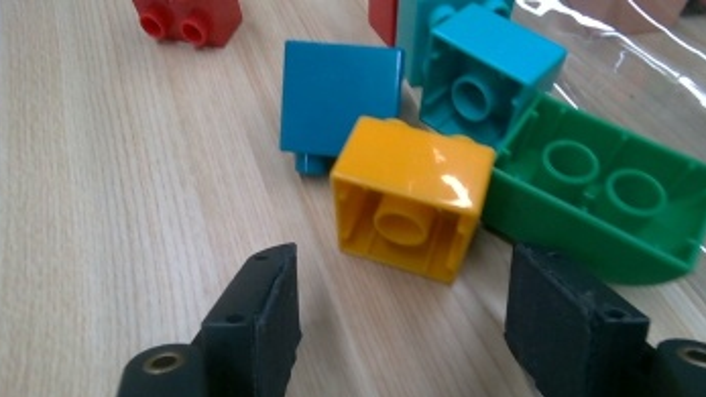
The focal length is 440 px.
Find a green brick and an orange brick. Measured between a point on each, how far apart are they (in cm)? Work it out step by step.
Green brick: pixel (609, 192), depth ≈ 9.9 cm
Orange brick: pixel (412, 196), depth ≈ 9.0 cm
Gap in the image plane ≈ 4.5 cm
Depth gap = 9.9 − 9.0 = 0.9 cm
Straight-line distance = √(gap in the image plane² + depth gap²) = √(4.5² + 0.9²) = 4.6 cm
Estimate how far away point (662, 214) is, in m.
0.10
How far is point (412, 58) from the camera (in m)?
0.14
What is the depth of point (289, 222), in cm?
12.4
